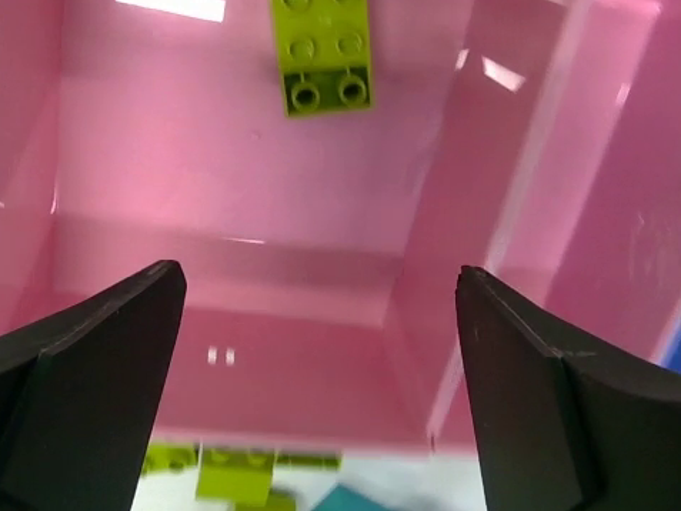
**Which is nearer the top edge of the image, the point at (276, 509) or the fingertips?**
The fingertips are closer to the top edge than the point at (276, 509).

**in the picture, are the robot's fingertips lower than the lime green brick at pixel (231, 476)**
No.

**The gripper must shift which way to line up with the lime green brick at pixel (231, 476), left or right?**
Should be left.

